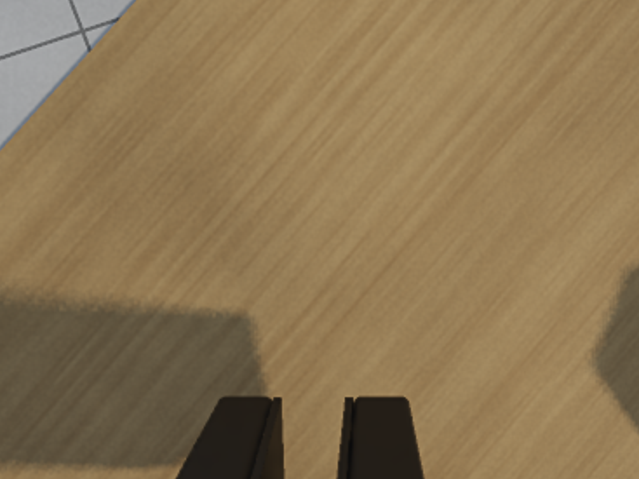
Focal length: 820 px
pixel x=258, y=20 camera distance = 5.2 inches
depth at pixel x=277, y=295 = 5.3 inches
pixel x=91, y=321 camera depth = 5.3 inches
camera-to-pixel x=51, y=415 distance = 5.3 inches
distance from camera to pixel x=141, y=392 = 5.4 inches
